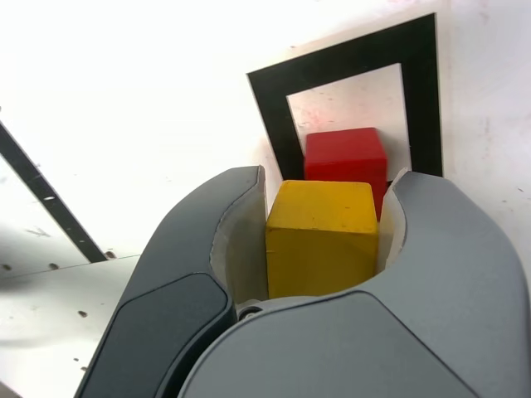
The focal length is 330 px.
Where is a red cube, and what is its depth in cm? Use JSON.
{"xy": [346, 157], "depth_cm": 16.0}
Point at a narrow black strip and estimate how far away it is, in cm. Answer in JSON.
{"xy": [41, 194], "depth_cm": 24.7}
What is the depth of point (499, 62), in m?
0.161
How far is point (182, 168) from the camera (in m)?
0.219
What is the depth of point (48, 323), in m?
0.348
